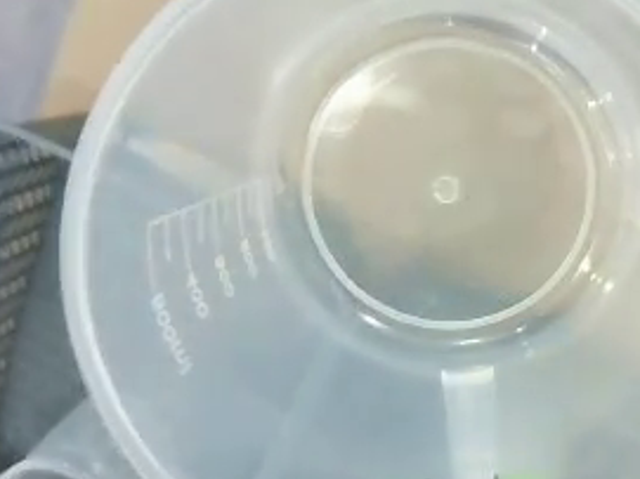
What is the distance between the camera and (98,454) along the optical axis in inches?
20.41

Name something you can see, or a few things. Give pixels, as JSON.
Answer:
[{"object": "beaker", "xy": [421, 230]}]

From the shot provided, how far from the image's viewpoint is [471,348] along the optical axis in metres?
0.197

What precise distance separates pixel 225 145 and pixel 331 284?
60mm

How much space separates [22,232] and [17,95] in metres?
1.107

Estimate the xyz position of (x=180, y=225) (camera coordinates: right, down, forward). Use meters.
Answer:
(-0.023, -0.003, 0.143)

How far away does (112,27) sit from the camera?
535 millimetres

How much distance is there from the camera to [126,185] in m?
0.122

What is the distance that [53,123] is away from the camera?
46.7 cm

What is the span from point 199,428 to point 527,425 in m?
0.064

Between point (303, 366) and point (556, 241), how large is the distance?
0.065 metres

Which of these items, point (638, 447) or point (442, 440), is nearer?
point (638, 447)

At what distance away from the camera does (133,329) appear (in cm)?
12.6

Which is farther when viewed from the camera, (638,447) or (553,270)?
(553,270)

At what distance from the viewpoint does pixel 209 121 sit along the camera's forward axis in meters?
0.141

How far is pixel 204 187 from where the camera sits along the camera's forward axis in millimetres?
150

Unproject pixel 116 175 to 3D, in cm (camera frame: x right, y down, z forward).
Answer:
(-2.8, -0.9, 11.8)
